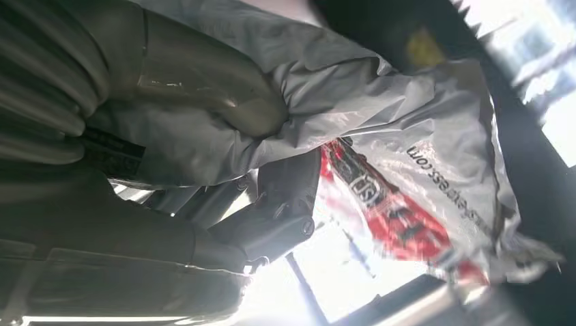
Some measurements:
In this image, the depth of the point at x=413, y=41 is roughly 36.6 cm.
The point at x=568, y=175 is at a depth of 34.5 cm.
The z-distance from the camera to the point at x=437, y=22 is 36.2 cm.
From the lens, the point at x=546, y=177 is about 34.8 cm away.
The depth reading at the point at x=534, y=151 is 34.9 cm.
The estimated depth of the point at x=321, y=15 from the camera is 37.3 cm.
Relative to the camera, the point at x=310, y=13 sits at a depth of 37.2 cm.
